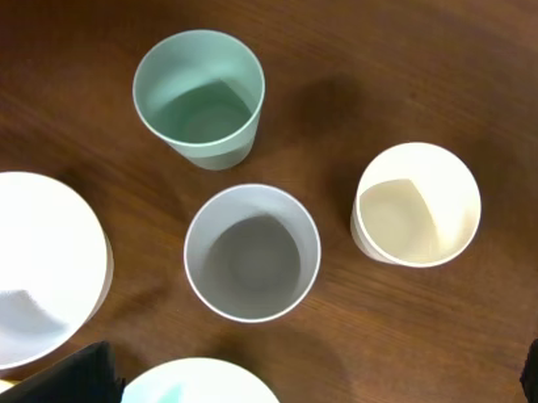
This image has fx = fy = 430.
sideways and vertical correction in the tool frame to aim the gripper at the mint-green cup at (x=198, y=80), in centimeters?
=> Left 9.1 centimeters, up 2.3 centimeters.
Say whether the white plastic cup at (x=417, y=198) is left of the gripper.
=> No.
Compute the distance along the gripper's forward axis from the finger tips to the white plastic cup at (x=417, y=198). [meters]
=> ~0.227 meters.
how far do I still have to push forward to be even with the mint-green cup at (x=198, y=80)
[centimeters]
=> ~24.5 centimeters.
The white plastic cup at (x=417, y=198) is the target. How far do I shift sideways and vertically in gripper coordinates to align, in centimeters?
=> Right 7.0 centimeters, down 6.2 centimeters.
